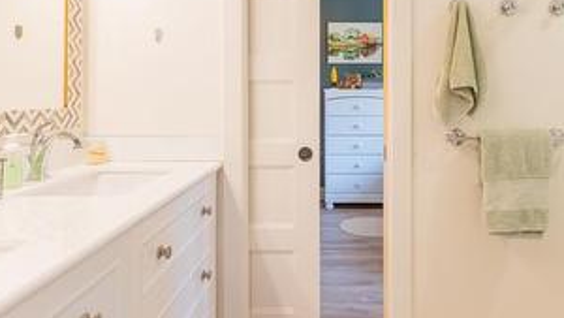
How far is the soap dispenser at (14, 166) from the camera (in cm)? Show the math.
Opposite edges: (13, 136), (13, 188)
Real size ~ 16.2 cm
Size in pixels = 188 - 136 = 52 px
Focal length ~ 450 px
Distance = focal length * real size / size in pixels = 450 * 16.2 / 52 = 140.2 cm
